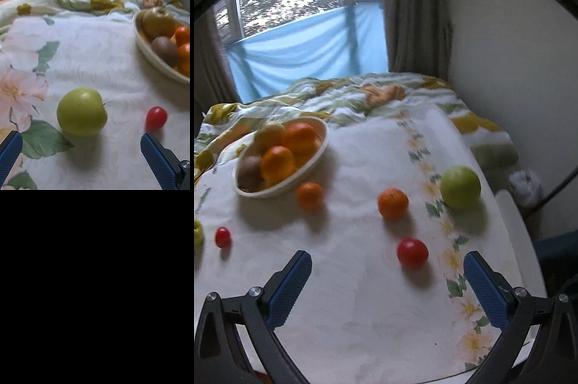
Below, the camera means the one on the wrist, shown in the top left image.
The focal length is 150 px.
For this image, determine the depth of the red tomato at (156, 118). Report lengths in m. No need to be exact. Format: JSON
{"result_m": 0.17}

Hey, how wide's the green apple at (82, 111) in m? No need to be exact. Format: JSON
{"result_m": 0.05}

